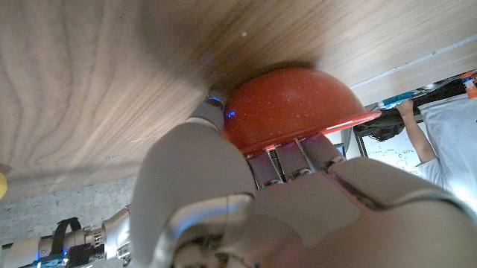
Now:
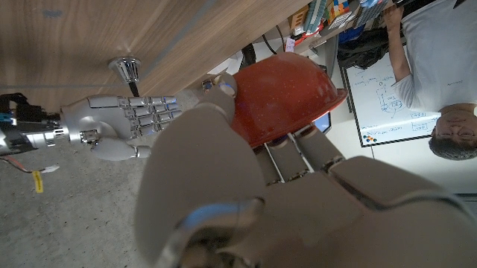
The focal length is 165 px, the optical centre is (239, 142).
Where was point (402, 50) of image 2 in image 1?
[422, 134]
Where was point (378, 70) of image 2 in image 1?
[396, 143]
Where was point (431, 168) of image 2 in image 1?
out of view
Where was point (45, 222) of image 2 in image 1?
out of view
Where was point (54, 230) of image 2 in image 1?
out of view
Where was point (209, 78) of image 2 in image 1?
hidden
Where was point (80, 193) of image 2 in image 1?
out of view
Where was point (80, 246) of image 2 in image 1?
out of view
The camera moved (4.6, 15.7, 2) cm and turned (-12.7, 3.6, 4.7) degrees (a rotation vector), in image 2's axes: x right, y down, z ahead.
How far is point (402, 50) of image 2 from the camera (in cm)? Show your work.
In image 1: (422, 134)
Lens distortion: small, but non-square pixels can throw off triangulation
Estimated depth ≈ 102.8 cm
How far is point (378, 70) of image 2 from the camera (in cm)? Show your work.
In image 1: (396, 143)
Lens distortion: small, but non-square pixels can throw off triangulation
Estimated depth ≈ 151.0 cm
